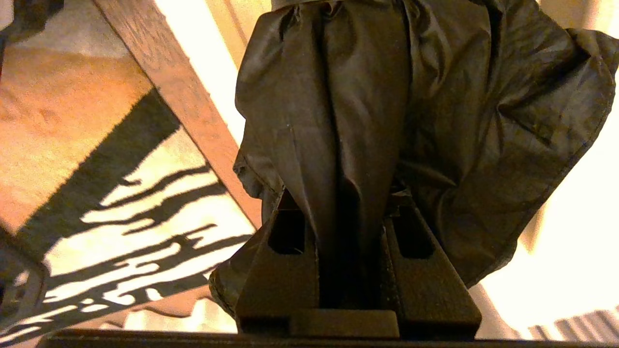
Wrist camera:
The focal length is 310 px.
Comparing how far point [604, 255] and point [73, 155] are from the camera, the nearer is point [604, 255].
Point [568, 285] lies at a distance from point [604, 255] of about 0.061m.
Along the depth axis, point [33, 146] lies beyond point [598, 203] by 0.344m.
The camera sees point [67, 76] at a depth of 0.533m.
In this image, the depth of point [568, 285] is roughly 0.357m.
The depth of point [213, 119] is 0.619m.
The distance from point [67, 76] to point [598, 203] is 0.743m.
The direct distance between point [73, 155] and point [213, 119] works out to 0.295m.
